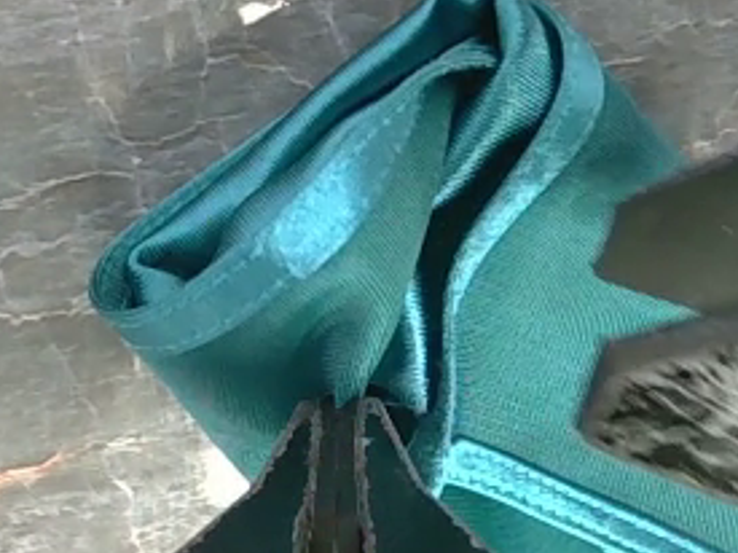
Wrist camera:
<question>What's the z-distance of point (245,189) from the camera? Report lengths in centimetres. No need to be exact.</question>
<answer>14 cm</answer>
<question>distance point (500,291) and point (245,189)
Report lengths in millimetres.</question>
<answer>45 mm</answer>
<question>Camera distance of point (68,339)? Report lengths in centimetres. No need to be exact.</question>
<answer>16 cm</answer>
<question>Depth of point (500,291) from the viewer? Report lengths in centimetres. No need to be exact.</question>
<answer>16 cm</answer>
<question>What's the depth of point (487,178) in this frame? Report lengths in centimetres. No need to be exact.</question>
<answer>15 cm</answer>
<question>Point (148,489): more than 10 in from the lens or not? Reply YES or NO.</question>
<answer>NO</answer>
